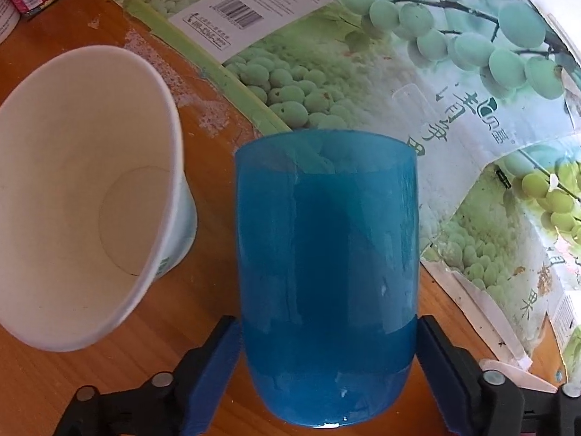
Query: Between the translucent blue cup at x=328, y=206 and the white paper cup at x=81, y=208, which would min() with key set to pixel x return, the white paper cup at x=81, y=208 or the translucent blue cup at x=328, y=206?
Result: The white paper cup
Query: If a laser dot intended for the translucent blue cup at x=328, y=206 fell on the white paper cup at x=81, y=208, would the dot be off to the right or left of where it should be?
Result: Left
